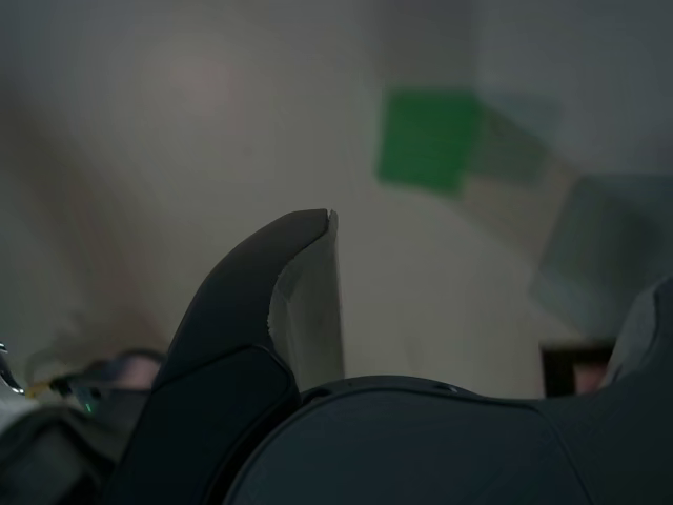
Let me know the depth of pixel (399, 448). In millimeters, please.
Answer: 54 mm.
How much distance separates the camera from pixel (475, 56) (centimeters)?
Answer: 19.4 cm.
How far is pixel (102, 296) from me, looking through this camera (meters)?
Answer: 0.331 m.
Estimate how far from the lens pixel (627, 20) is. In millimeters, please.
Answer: 174 mm.
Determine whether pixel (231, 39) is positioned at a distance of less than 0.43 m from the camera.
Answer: Yes.
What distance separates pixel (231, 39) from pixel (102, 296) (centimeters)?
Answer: 22.9 cm.
